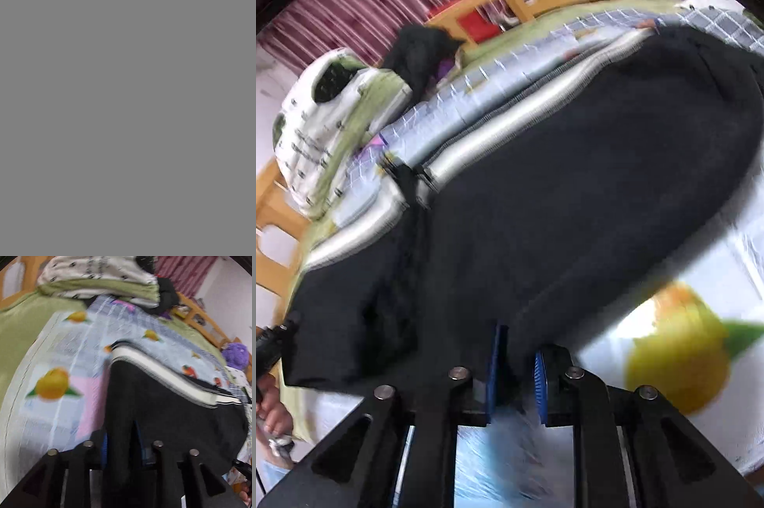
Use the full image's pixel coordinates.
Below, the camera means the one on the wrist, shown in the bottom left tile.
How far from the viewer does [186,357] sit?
0.41 m

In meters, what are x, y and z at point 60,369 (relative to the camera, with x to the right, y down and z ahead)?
(-0.110, -0.023, 0.178)

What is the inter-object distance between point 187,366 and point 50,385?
411mm

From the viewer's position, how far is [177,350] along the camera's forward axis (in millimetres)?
413

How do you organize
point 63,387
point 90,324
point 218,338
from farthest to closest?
point 218,338 → point 90,324 → point 63,387

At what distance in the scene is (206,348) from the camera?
85.7cm

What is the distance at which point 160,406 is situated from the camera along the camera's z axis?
0.605ft

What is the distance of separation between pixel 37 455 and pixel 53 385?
10.2cm

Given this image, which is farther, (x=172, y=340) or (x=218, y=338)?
(x=218, y=338)

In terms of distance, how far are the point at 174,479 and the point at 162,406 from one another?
149 mm

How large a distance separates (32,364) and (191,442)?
310 mm

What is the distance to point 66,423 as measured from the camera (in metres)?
0.13

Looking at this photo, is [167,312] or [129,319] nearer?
[129,319]

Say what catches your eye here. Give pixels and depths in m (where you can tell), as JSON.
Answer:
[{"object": "wooden bed rail", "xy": [208, 322], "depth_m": 0.912}, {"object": "fruit-print bedspread", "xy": [63, 364], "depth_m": 0.186}, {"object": "purple plush", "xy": [236, 355]}]

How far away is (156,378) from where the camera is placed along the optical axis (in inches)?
8.02

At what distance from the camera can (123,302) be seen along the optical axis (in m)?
0.46

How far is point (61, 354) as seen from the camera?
0.20 metres

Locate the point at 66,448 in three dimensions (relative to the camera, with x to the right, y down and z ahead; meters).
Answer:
(-0.069, 0.076, 0.110)
